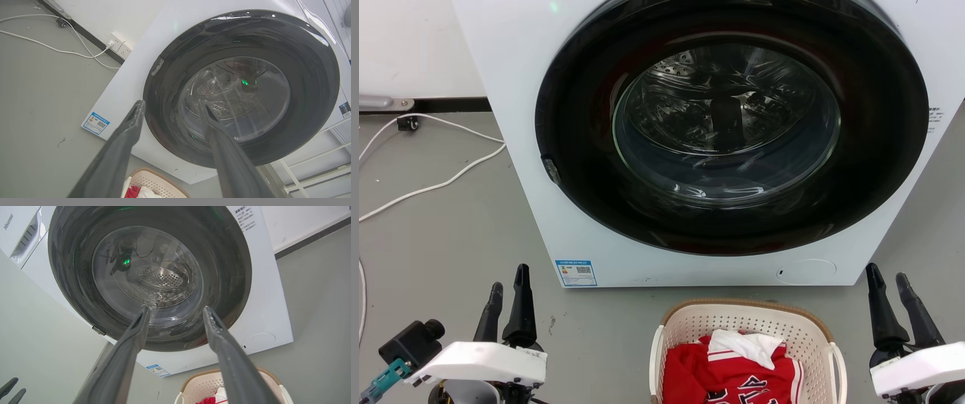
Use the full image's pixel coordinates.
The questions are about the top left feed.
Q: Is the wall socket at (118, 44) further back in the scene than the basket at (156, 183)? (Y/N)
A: Y
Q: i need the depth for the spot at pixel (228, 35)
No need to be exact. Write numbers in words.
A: twenty-seven centimetres
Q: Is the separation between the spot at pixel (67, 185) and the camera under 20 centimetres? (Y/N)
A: N
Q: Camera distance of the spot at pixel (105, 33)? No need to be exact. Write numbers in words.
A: ninety-two centimetres
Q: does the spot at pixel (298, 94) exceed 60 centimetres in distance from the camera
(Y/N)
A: N
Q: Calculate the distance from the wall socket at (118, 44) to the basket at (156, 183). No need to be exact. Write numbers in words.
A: eighty-seven centimetres
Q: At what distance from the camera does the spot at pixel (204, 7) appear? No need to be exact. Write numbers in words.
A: twenty-seven centimetres
